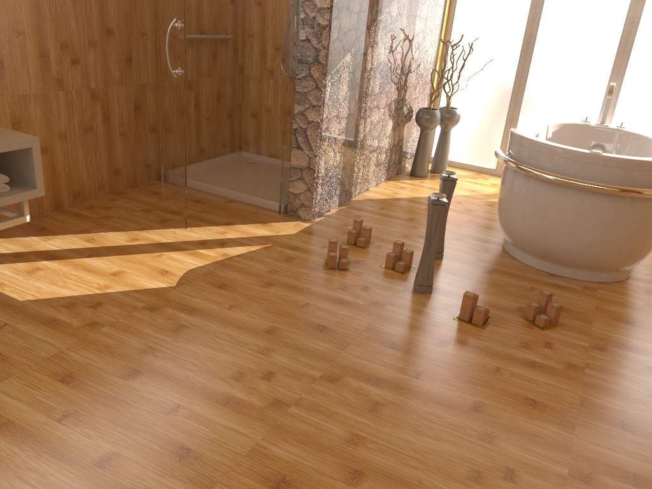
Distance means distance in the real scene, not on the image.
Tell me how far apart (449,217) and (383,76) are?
1039 mm

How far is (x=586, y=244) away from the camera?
2.78 metres

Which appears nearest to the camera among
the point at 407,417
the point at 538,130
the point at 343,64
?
the point at 407,417

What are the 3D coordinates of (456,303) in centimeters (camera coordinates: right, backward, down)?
(60, -261, 27)

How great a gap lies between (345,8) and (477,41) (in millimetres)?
2024

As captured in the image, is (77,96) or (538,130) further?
(538,130)

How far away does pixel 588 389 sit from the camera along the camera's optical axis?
6.79 feet

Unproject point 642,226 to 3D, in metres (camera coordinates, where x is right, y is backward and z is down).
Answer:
(1.53, -2.73, -0.08)

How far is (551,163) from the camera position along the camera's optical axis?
2.74 metres

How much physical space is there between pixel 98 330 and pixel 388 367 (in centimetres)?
110

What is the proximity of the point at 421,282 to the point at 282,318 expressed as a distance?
2.32ft

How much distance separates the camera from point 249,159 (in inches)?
181

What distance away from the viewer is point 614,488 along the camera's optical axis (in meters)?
1.63

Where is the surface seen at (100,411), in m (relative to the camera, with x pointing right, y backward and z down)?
(-0.69, -1.73, 0.51)

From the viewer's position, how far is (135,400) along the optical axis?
1790 mm

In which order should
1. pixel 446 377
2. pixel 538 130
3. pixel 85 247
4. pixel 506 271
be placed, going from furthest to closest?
pixel 538 130 → pixel 506 271 → pixel 85 247 → pixel 446 377

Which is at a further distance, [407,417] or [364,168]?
[364,168]

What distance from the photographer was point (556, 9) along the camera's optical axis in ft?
14.2

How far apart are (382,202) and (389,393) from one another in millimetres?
2137

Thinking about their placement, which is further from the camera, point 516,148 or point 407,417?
point 516,148

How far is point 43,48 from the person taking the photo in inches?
115

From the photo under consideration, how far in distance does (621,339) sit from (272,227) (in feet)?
6.12

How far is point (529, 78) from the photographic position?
15.0ft
